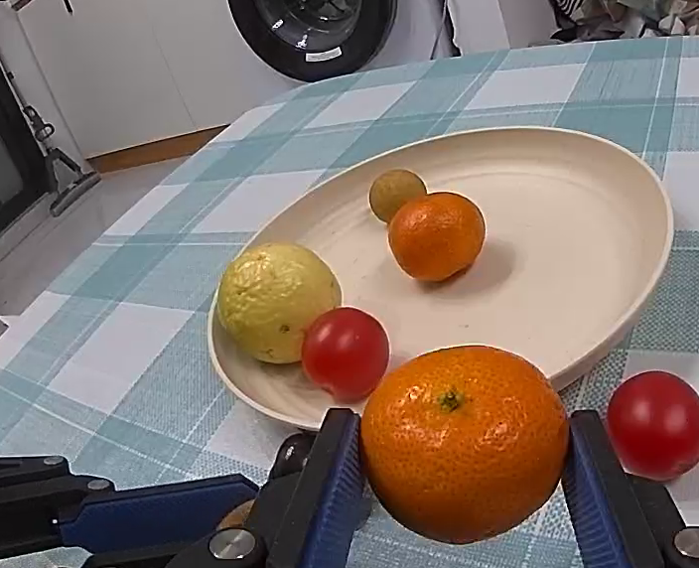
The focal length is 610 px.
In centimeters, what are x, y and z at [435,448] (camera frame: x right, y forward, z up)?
(1.4, 10.1, -2.8)

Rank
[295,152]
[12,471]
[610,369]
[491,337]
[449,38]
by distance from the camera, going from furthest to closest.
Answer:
1. [449,38]
2. [295,152]
3. [491,337]
4. [610,369]
5. [12,471]

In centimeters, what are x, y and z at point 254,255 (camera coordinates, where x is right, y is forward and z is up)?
(-3.7, 23.5, 1.1)

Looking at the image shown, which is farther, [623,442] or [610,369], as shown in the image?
[610,369]

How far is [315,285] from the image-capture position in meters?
0.228

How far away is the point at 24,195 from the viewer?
2.218 meters

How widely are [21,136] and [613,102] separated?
241.4 centimetres

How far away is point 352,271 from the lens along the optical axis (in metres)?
0.287

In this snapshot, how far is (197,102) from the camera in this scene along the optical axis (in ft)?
6.044

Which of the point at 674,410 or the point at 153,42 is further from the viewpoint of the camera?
the point at 153,42

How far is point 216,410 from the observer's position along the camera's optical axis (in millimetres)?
252

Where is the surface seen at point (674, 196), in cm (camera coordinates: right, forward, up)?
(14.7, 24.8, 4.1)

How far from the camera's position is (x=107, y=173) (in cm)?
236.8

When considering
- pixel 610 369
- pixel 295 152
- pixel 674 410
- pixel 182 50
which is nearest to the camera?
pixel 674 410

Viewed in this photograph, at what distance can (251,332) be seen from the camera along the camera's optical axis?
8.91 inches

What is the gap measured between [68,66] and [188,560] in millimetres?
2387

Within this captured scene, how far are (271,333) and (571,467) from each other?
0.142m

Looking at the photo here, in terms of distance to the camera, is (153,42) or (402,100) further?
(153,42)

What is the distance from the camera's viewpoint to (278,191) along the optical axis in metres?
0.410

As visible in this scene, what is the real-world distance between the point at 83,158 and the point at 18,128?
0.322 m

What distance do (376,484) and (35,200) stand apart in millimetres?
2548

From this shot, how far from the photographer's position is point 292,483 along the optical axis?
0.098 meters

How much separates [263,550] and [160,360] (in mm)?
234
